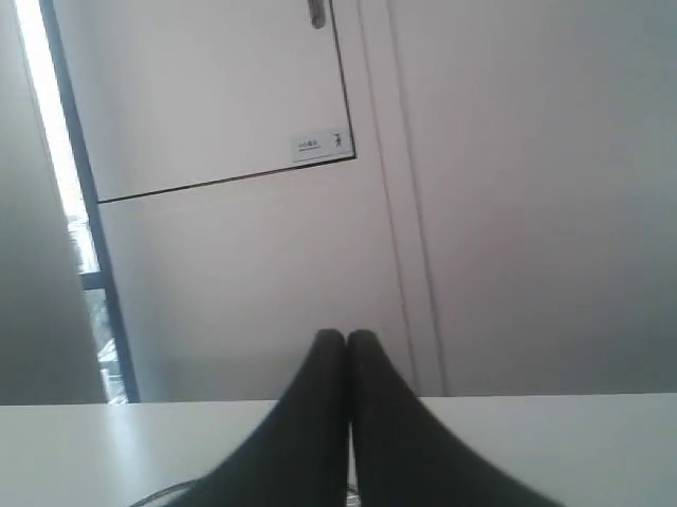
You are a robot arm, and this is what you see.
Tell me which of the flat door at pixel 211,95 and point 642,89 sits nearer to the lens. point 642,89
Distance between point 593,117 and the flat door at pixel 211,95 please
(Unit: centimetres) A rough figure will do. 77 centimetres
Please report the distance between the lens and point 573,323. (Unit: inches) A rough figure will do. 40 inches
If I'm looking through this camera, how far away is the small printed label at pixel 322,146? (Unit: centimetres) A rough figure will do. 110 centimetres
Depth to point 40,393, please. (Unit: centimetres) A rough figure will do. 122 centimetres
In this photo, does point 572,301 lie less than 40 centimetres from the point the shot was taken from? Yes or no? no
